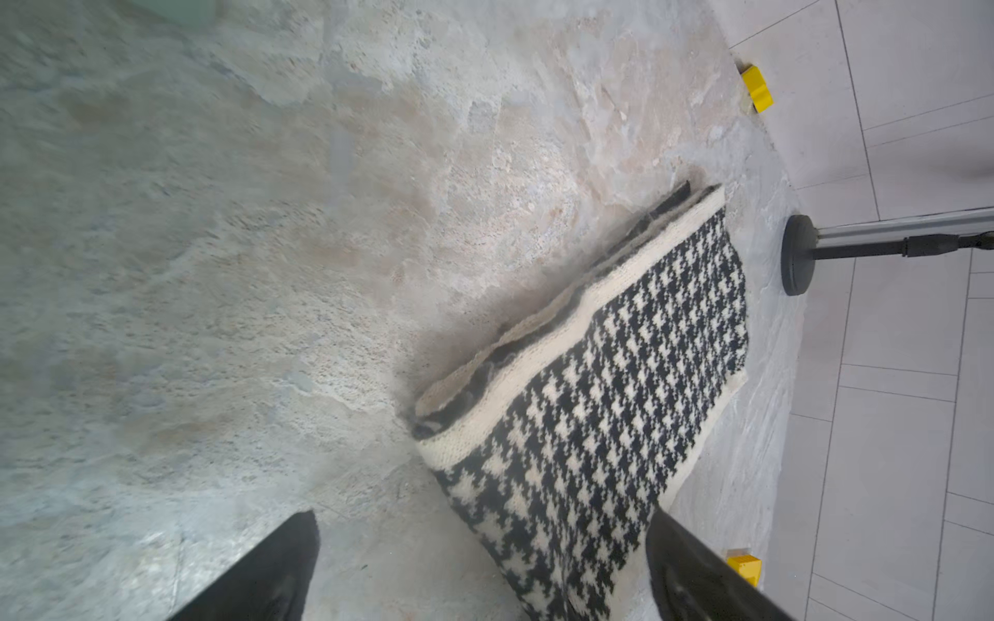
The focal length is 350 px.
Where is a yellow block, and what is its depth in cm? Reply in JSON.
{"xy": [761, 95], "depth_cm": 39.5}
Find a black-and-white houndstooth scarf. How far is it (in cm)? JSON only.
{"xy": [560, 434], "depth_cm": 21.3}
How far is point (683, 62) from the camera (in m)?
0.302
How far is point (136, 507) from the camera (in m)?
0.114
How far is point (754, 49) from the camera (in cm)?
38.6
